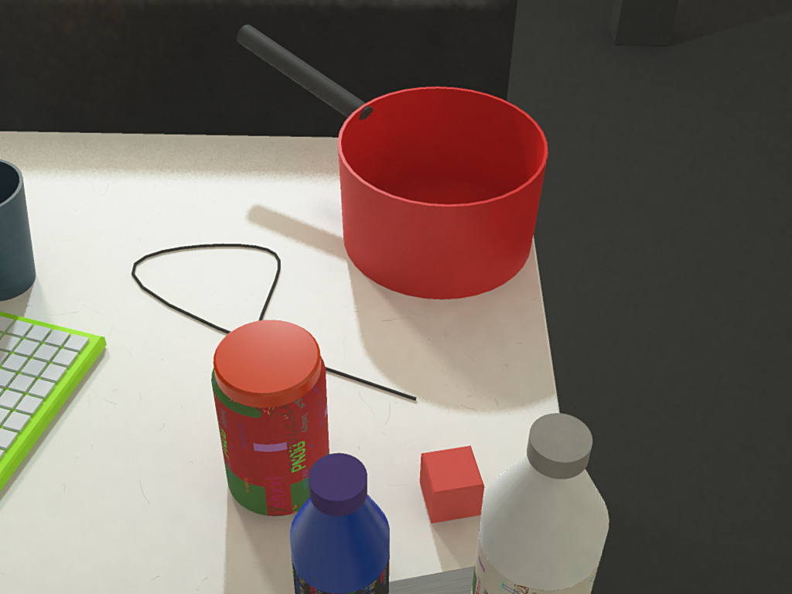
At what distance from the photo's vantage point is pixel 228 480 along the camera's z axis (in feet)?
2.556

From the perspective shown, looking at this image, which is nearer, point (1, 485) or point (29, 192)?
point (1, 485)

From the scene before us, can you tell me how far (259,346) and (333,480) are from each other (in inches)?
8.92

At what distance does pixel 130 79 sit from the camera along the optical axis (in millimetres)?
1374

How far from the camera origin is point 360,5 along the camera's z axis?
129.7 centimetres

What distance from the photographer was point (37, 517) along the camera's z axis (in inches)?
30.50

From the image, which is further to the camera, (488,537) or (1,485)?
(1,485)

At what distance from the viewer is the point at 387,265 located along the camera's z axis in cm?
95.3

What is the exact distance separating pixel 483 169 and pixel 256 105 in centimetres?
45.4

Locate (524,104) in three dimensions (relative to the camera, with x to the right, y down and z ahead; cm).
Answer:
(35.2, -53.0, 275.4)

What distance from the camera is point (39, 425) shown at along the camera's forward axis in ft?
2.710

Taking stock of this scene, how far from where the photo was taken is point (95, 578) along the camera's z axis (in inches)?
29.01

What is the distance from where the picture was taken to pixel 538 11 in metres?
3.148

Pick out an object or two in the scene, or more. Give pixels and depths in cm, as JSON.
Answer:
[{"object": "block", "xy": [451, 484], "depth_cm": 75.6}, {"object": "pot", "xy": [429, 167], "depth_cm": 109.0}]

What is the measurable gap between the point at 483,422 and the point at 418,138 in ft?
1.152

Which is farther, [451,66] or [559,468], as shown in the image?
[451,66]

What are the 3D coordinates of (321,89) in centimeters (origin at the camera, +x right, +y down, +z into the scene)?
(-7.6, -21.0, 101.5)

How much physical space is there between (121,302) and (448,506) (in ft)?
1.270
